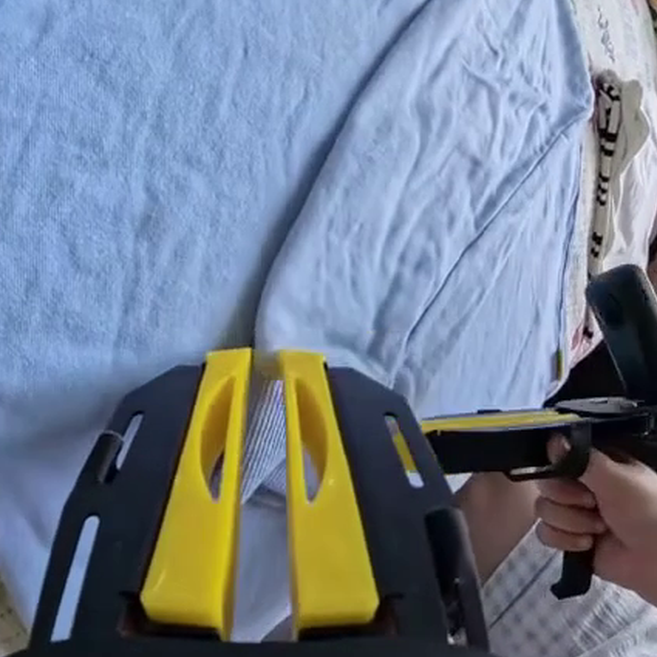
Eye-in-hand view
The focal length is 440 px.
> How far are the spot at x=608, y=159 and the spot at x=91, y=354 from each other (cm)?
Around 66.1 cm.
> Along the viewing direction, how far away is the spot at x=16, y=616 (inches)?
Around 5.8 in.
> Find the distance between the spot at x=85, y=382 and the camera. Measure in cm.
Around 14.5 cm.
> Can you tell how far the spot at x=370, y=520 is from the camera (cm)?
Around 7.5 cm.
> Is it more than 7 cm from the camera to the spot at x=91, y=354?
Yes.
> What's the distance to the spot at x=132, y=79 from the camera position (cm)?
Around 13.2 cm.
